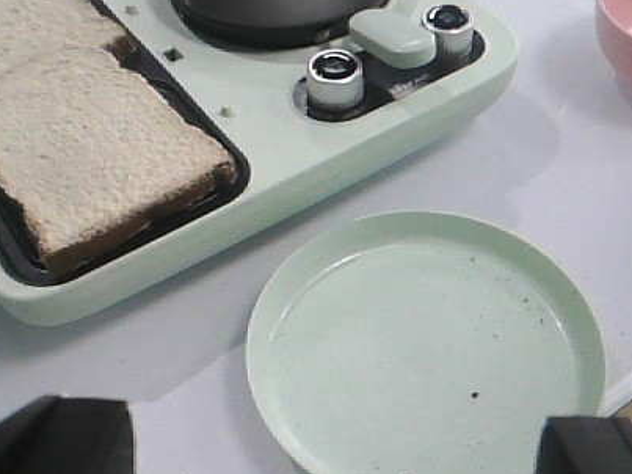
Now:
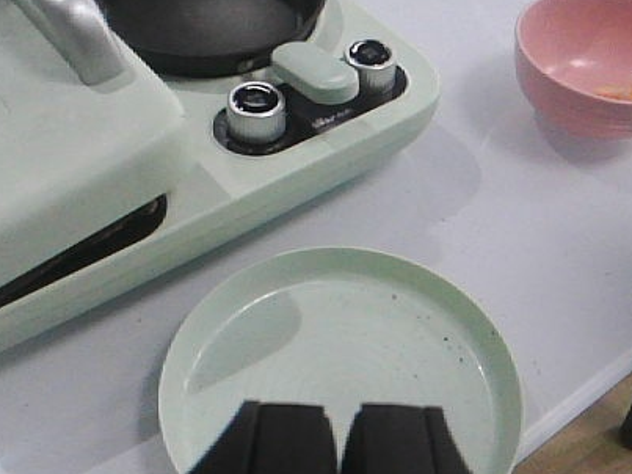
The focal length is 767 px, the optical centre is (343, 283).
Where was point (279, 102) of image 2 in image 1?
[358, 69]
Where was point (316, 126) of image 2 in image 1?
[393, 92]
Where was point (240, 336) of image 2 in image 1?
[322, 298]
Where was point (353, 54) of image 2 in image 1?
[430, 19]
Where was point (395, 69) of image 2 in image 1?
[473, 34]
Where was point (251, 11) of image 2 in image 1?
out of view
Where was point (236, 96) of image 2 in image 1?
[315, 64]
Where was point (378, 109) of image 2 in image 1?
[456, 73]
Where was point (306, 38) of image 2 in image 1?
[383, 5]
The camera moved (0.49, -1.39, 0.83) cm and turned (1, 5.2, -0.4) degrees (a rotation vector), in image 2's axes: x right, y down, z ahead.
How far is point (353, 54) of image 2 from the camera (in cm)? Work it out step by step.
In image 1: (430, 19)
Lens distortion: small
Without the rotation = (430, 19) rotated by (-1, -5.2, 0.4) degrees = (361, 36)
Shift in y = 36 - 54 = -18 px
Pixels from centre = 36 - 283 = -247 px
Depth = (focal length * move down - pixels from centre * move ahead) / shift = (767 * (-1.39) - (-247) * 0.83) / (-18) = (-1066.13 - (-205.01)) / (-18) = -861.12 / (-18) = 47.8 cm
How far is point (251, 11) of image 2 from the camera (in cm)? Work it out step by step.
In image 1: out of view, so can't triangulate
Estimated depth: about 53.4 cm
